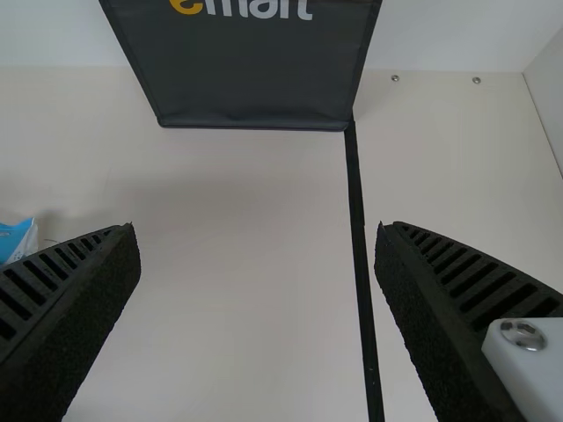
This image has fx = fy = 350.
Prompt: How far does the point at [542, 83] lie from the point of view of this shot in mm? Reply in plain English.
Response: Around 566mm.

Prompt: Tell me the distance between the point at [32, 72] and the point at [325, 94]. Use mm. Reply in plain English.
Response: About 498mm apart.

Prompt: The point at [32, 72] and the point at [288, 394]: which one is nearer to the camera? Reply in plain English.
Response: That would be the point at [288, 394].

Prompt: Distance of the point at [232, 293] from the lens in mm? Reply in plain English.
Response: 432mm from the camera.

Prompt: What is the depth value of the point at [303, 54] in mm? Reply in plain English.
Response: About 422mm from the camera.

Prompt: Find the distance between the point at [325, 94] and the camera. Use mm. Reply in plain English.
Response: It's about 480mm away.

Prompt: How far is the point at [67, 93] from where the picture was taken in mm? Reply in plain English.
Response: Roughly 561mm from the viewpoint.

Prompt: Let me check the distance from the point at [232, 293] to the point at [303, 54]. Use mm. Reply in plain English.
Response: approx 307mm

